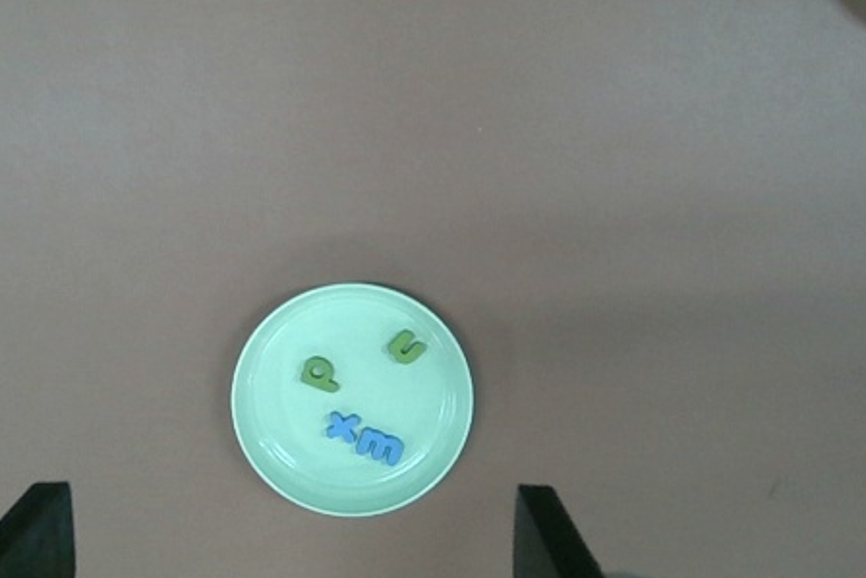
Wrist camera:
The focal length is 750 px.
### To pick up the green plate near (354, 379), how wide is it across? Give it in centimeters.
19.9 centimeters

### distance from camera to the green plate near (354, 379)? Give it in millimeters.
638 millimeters

